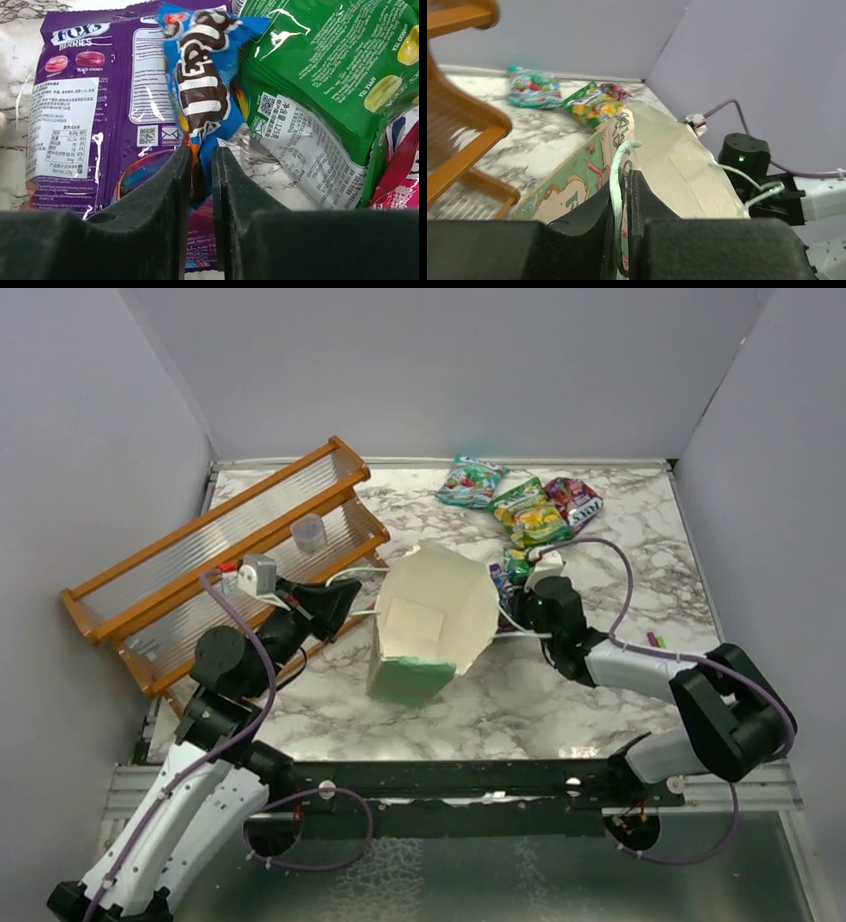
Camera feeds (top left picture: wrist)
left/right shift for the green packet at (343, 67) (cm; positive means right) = 6.6
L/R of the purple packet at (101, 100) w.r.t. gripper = left
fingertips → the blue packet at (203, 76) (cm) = 3.6
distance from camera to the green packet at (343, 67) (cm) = 15.4
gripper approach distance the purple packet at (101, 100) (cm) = 4.7
